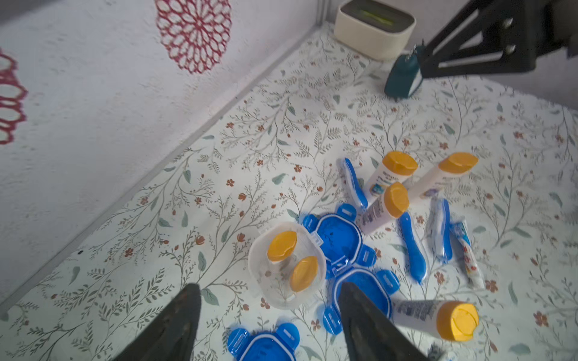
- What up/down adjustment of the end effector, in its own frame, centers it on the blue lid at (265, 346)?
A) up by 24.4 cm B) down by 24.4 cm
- B
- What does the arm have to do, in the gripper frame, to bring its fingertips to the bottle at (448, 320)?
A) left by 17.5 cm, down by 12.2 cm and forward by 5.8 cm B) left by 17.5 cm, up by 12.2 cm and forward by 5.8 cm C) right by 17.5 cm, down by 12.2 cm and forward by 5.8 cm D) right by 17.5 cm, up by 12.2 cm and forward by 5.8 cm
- C
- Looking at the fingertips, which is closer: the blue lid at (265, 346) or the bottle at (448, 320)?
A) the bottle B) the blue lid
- A
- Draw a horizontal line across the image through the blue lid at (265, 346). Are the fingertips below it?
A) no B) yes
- A
